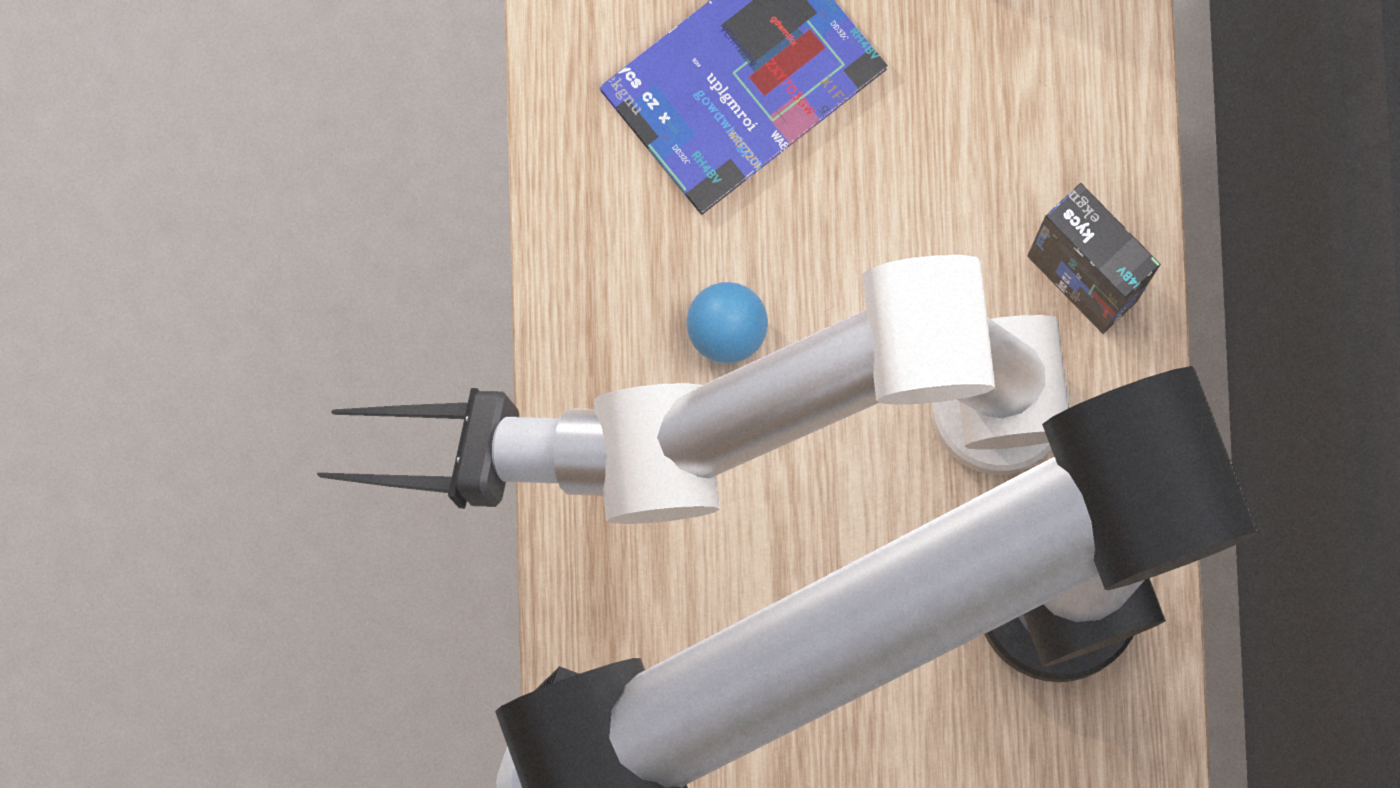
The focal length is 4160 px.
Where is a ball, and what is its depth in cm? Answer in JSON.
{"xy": [727, 322], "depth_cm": 335.0}
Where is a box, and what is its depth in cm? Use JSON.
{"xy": [1092, 258], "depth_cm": 324.6}
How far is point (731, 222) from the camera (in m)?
3.430
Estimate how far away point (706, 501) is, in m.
3.075
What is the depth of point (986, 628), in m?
2.599
